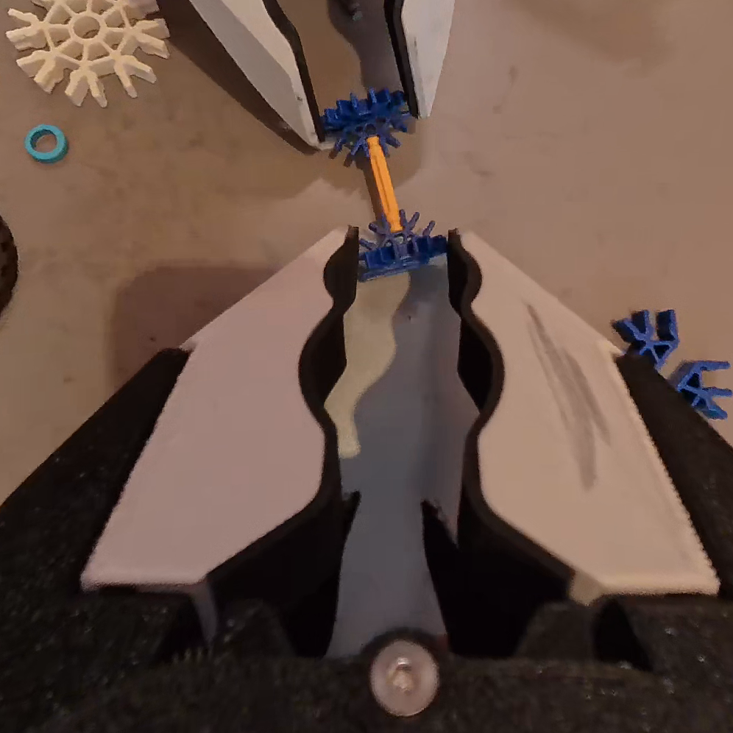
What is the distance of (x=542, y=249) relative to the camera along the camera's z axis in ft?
0.522

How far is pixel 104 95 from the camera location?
0.151 m

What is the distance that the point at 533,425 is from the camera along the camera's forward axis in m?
0.082

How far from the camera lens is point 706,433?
0.261 feet

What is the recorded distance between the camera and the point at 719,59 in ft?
0.545

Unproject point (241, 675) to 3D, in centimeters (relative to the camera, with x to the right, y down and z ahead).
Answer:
(-1.0, 2.6, 5.6)

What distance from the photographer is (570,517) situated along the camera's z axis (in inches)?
2.79

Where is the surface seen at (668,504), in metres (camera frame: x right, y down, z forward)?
(0.037, 0.016, 0.071)

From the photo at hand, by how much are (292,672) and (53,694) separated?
22 millimetres

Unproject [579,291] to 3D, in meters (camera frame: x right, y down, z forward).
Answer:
(0.060, -0.022, 0.159)

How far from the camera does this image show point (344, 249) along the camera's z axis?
123 mm

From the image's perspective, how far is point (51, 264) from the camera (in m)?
0.151

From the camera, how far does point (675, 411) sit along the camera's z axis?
0.083 m
